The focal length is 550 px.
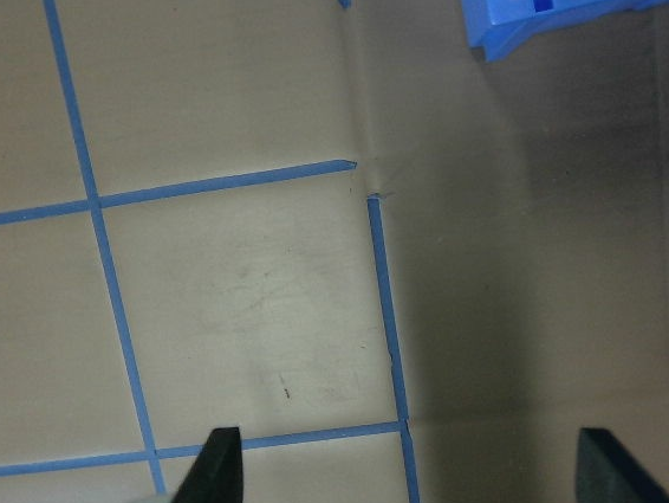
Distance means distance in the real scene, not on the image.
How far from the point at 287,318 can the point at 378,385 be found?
10.2cm

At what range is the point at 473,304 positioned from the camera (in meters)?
0.473

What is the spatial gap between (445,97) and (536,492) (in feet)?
1.196

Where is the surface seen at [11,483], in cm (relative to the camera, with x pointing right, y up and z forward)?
(-31.9, -22.9, 54.5)

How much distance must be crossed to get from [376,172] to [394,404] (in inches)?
8.24

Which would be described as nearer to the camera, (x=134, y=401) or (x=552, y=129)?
(x=552, y=129)

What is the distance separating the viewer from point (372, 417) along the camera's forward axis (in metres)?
0.498

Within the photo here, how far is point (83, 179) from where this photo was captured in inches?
19.24

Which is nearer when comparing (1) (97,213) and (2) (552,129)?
(2) (552,129)

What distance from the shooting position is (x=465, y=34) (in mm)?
440

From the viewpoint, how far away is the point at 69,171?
1.603 ft

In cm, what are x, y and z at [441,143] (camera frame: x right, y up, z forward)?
(8.9, 9.0, 45.5)

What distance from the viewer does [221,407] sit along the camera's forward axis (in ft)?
1.677

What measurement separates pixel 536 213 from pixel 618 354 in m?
0.145

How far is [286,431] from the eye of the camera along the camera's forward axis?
0.508 metres

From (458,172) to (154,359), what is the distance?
1.055ft

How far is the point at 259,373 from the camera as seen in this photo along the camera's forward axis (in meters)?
0.502

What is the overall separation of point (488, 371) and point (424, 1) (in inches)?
12.42

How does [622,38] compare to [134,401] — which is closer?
[622,38]

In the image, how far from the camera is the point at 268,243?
0.482 metres

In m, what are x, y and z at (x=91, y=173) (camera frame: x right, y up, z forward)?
(-0.212, 0.068, 0.487)
